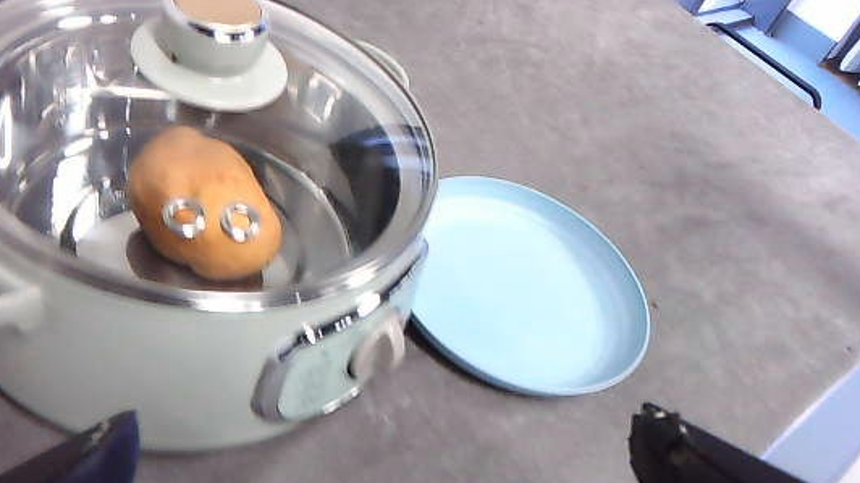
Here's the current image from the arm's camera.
The lateral correction needed for the lid is to the left.
Measured against the claw, the round pale-green knob lies left.
Taken left-right from the claw, the potato is located 94 millimeters left.
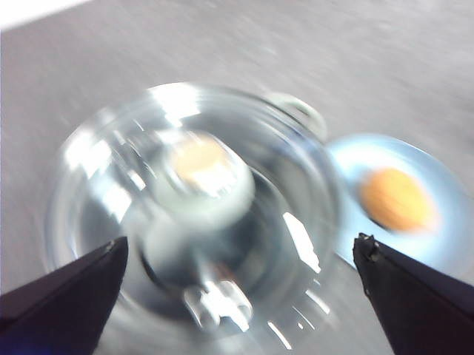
The lateral correction needed for the lid at column 196, row 214 is to the left.
